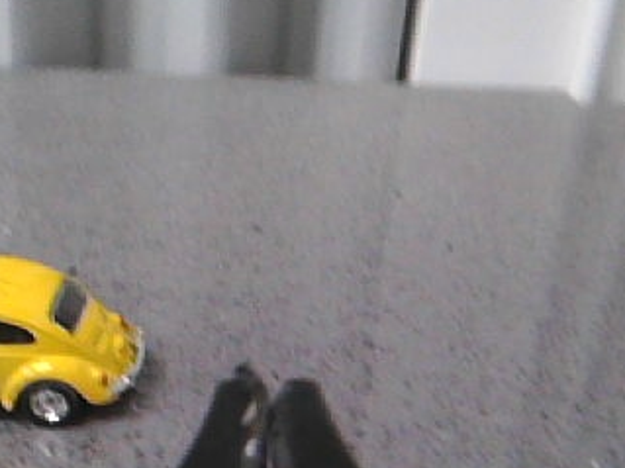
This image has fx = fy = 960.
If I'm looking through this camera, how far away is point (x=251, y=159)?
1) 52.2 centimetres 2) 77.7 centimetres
1) 52.2 centimetres
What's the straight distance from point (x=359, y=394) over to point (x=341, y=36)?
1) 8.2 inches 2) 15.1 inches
2) 15.1 inches
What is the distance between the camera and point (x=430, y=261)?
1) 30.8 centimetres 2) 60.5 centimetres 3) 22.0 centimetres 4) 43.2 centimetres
4) 43.2 centimetres
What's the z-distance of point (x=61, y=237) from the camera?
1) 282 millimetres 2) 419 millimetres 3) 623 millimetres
2) 419 millimetres
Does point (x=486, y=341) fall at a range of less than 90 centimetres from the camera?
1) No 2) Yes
2) Yes
